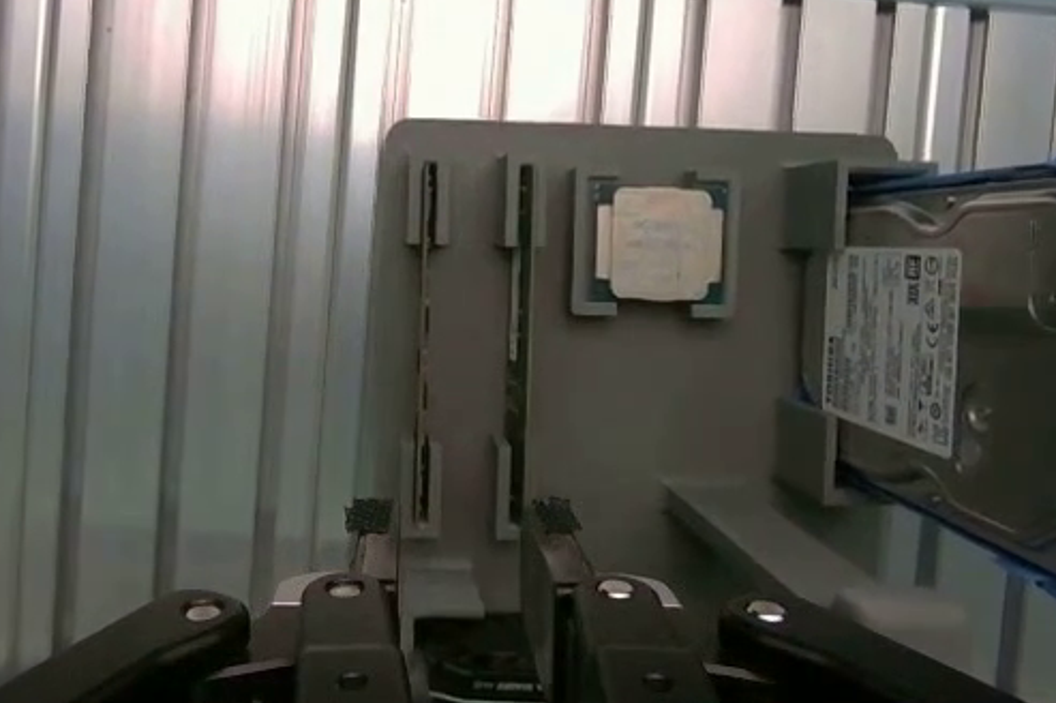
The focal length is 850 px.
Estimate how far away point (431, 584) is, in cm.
32.1
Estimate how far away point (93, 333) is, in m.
0.337
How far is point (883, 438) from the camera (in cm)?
27.8
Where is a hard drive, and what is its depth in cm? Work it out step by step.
Location: (952, 320)
Opposite edges: (949, 178), (949, 524)
Size in the image = 524 − 178 = 346 px
True size ≈ 10.4 cm
Depth = focal length × true size / size in the image = 850 × 10.4 / 346 = 25.5 cm
